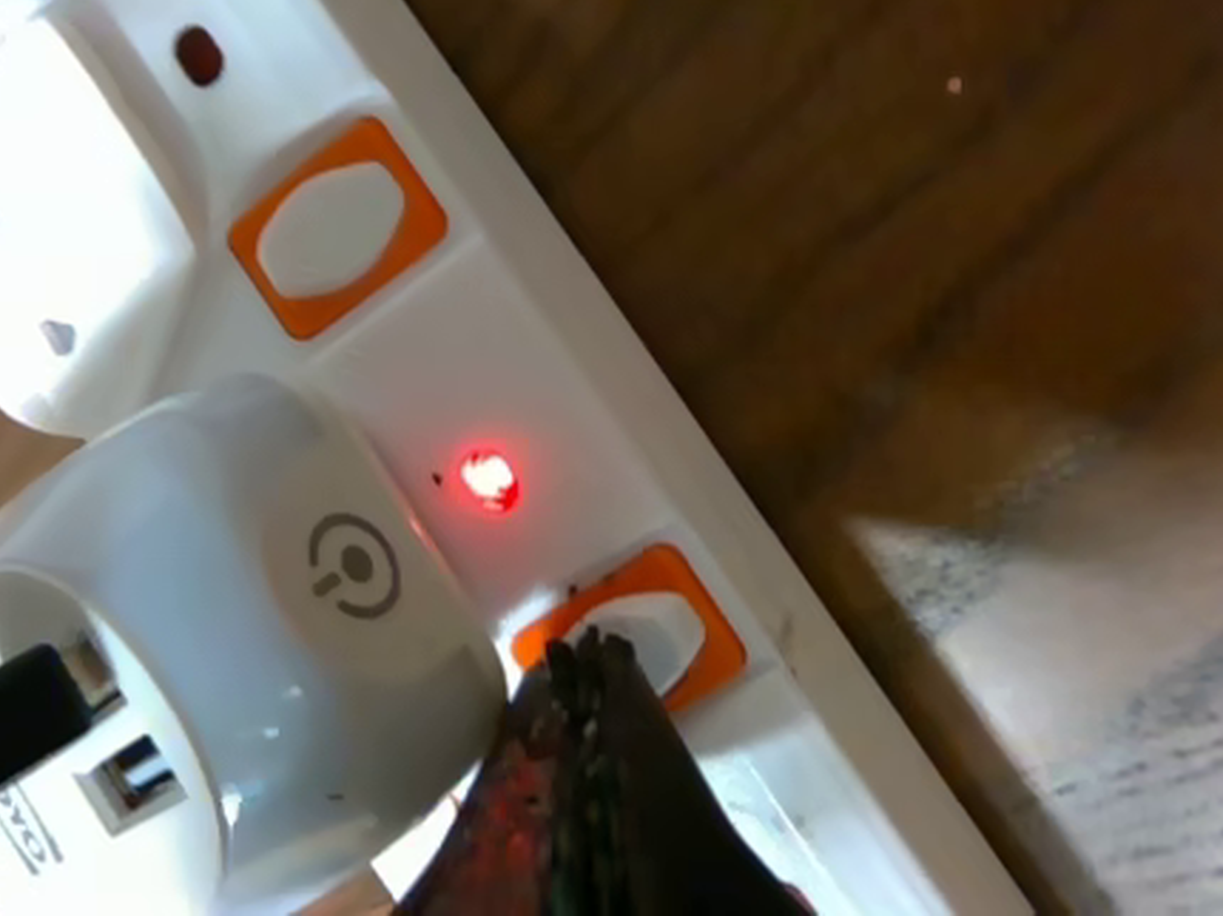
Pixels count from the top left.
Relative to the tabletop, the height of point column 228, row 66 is 2.5 centimeters.
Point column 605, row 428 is 2.0 centimeters above the tabletop.
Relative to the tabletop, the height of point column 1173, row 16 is 0.0 centimeters.
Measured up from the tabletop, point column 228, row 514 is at 5.4 centimeters.
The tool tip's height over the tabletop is 3.3 centimeters.
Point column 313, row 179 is 2.5 centimeters above the tabletop.
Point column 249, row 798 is 6.1 centimeters above the tabletop.
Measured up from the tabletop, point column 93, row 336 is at 3.1 centimeters.
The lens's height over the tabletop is 10.4 centimeters.
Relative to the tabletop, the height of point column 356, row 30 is 1.8 centimeters.
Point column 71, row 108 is 3.1 centimeters above the tabletop.
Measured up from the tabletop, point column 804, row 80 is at 0.0 centimeters.
